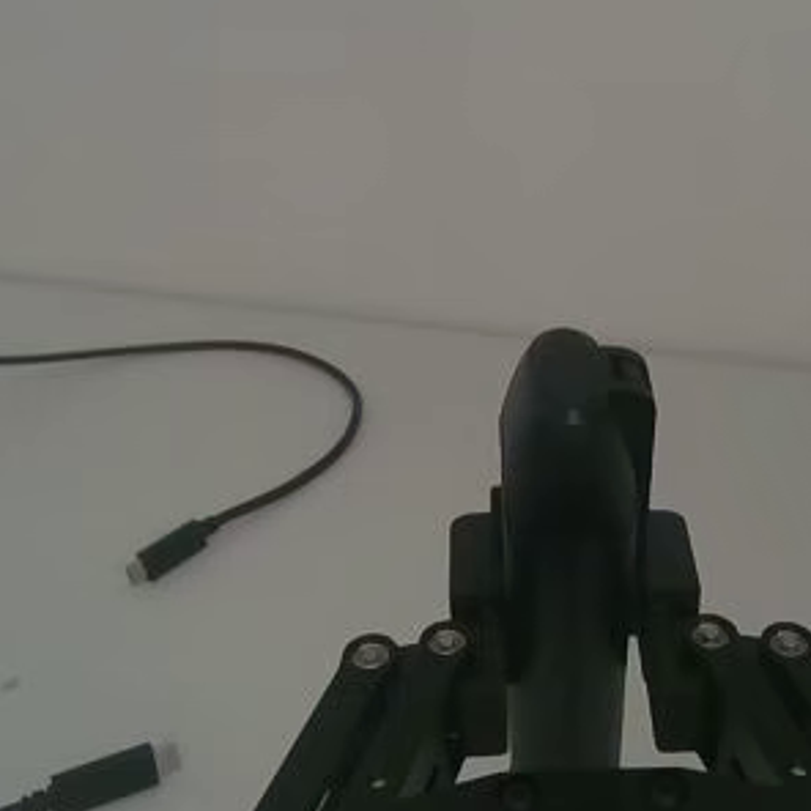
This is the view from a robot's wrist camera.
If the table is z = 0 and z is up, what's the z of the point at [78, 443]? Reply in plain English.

Its height is 0.0 centimeters.

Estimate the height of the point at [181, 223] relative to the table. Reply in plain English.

It's 3.2 centimeters up.

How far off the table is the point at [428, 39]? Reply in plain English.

It's 15.4 centimeters up.

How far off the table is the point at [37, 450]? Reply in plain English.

It's 0.0 centimeters up.

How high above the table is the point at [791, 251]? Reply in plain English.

It's 5.6 centimeters up.

